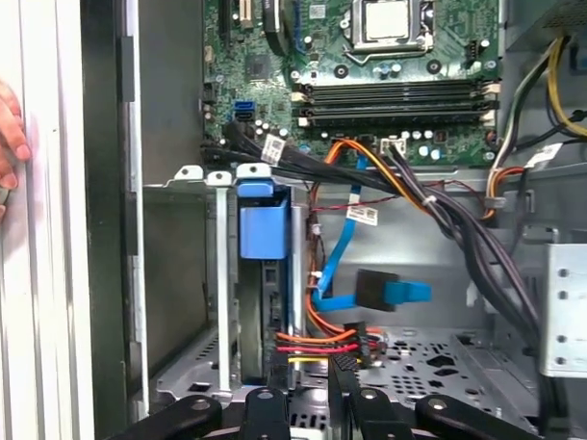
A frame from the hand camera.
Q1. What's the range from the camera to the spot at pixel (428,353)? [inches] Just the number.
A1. 12.1

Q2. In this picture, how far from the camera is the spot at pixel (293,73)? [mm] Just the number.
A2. 325

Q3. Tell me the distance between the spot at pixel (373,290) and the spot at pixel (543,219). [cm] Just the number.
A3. 15.9

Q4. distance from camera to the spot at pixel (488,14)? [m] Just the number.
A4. 0.308

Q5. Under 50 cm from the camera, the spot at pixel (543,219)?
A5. Yes.

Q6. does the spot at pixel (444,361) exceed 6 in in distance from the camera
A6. Yes.

